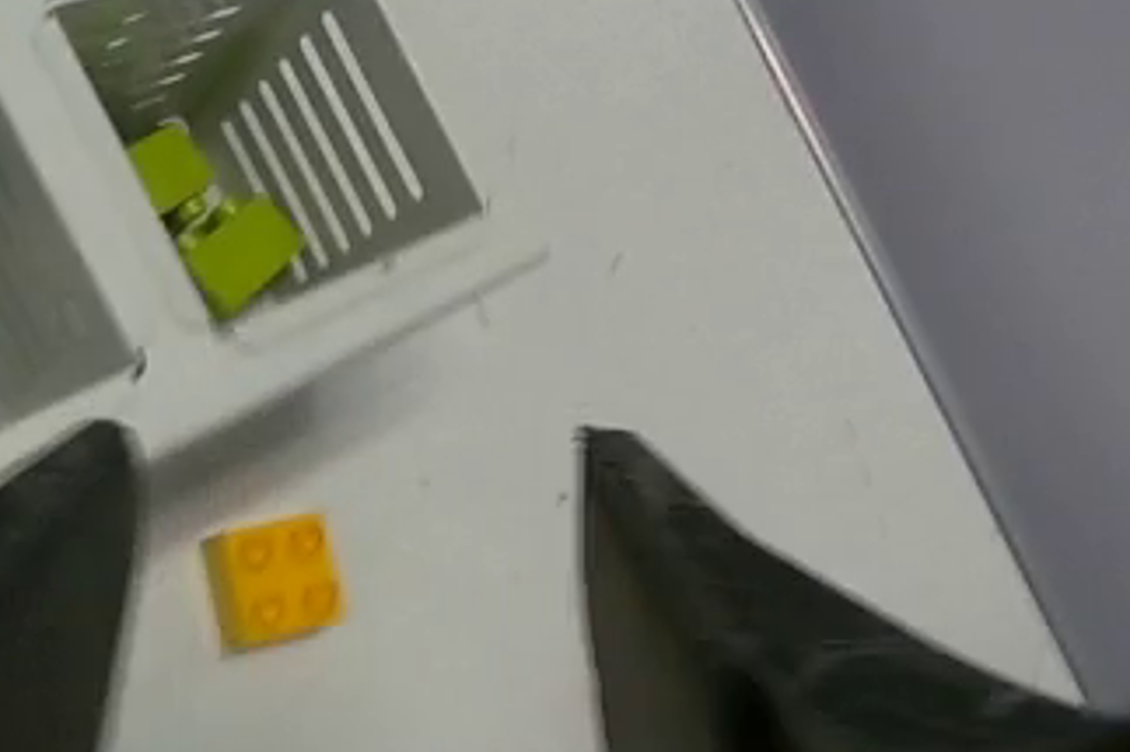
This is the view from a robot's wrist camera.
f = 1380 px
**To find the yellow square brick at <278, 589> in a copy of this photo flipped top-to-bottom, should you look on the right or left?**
Left.

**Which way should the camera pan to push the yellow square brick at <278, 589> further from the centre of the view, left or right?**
Right.

